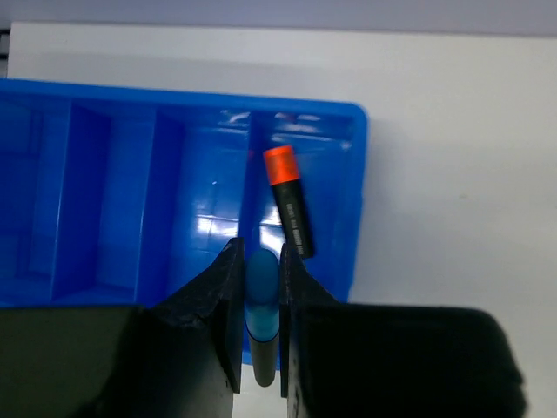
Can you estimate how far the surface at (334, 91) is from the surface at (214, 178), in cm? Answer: 14.2
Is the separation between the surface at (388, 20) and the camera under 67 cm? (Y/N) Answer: Y
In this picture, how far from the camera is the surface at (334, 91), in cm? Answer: 32.3
